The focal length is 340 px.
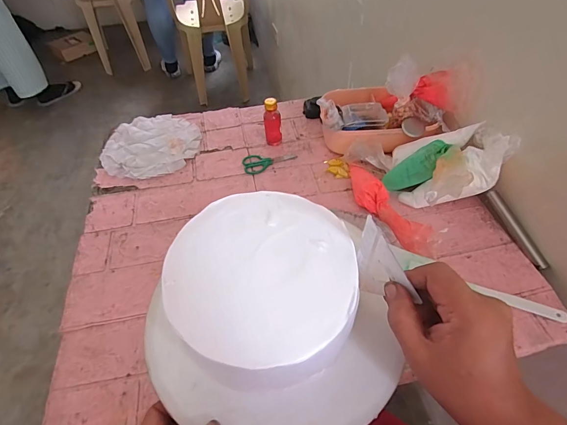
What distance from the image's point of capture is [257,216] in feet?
0.949

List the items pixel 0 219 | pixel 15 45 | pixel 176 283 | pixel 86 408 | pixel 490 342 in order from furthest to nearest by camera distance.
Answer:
pixel 15 45, pixel 0 219, pixel 86 408, pixel 176 283, pixel 490 342

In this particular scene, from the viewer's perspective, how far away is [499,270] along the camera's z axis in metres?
0.457

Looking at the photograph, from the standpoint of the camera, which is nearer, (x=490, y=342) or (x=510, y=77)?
(x=490, y=342)

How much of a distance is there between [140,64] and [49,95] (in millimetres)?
570

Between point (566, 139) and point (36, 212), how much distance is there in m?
1.756

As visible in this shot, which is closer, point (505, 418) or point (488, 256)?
point (505, 418)

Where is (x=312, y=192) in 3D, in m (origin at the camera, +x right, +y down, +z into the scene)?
(0.049, -0.032, 0.563)

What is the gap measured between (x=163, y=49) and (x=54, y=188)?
1103 millimetres

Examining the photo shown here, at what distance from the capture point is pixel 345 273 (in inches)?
9.96

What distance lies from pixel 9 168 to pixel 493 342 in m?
2.053

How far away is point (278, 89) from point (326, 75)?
87.1cm

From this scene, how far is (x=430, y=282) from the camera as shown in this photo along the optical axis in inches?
9.27

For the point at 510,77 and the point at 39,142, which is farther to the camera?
the point at 39,142

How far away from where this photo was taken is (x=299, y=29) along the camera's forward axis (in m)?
1.420

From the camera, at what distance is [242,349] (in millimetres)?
221

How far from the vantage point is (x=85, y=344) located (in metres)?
0.411

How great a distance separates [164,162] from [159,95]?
64.62 inches

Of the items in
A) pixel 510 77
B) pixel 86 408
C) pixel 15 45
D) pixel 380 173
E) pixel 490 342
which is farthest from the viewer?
pixel 15 45

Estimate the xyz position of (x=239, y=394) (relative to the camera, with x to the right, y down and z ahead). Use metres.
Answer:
(-0.035, 0.146, 0.271)

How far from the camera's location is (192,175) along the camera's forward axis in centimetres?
60.3

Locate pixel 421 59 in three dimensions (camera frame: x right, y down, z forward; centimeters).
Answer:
(26.1, -28.8, 63.9)

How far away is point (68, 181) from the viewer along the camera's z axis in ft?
5.199
